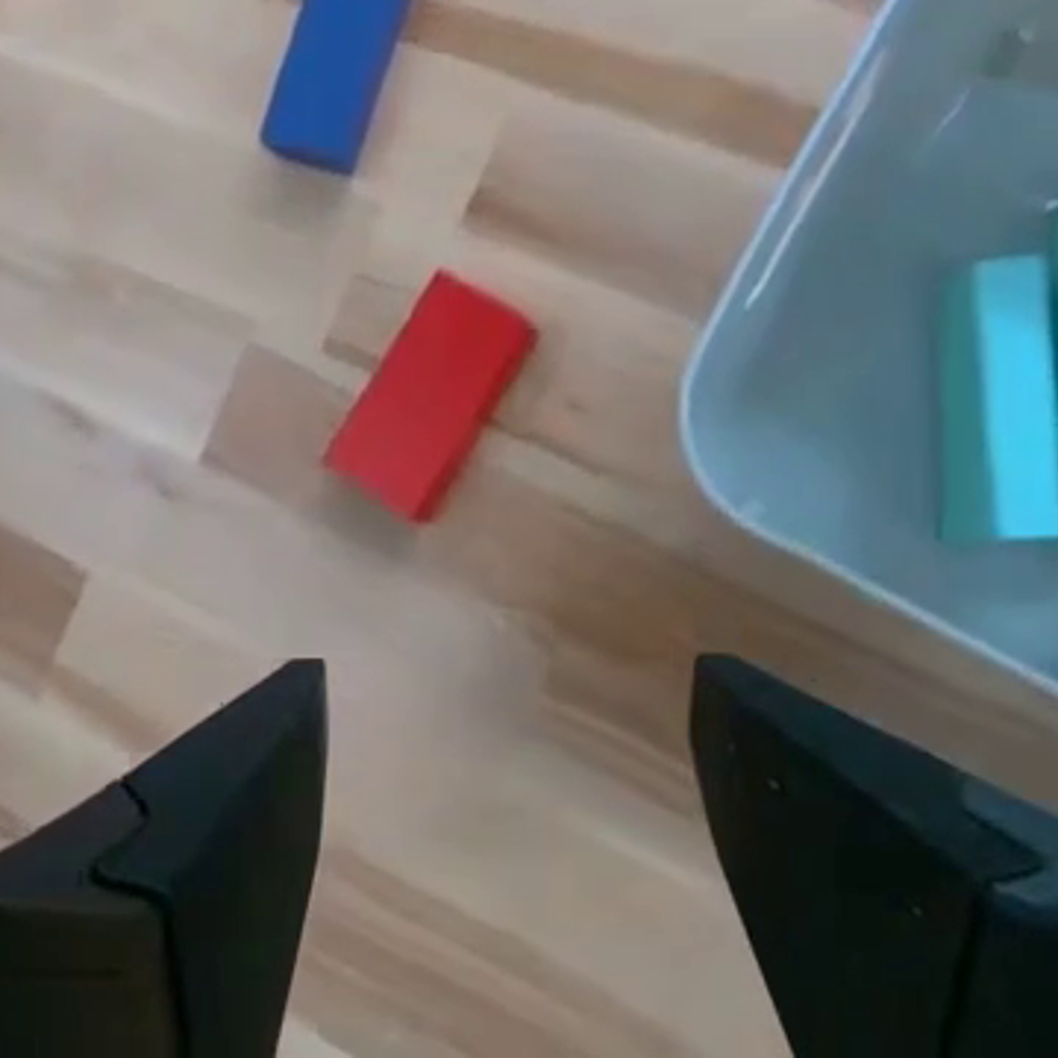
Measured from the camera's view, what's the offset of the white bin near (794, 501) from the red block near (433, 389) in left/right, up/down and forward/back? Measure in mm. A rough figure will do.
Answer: right by 92mm, down by 29mm, back by 6mm
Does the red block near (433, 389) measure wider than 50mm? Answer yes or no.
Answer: no
